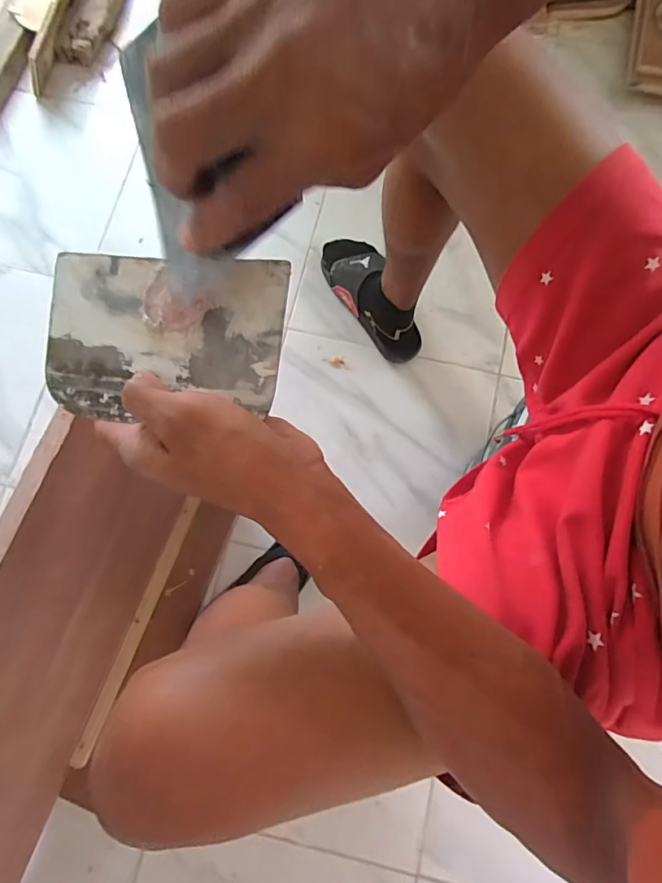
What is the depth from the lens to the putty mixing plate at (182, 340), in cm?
26.2
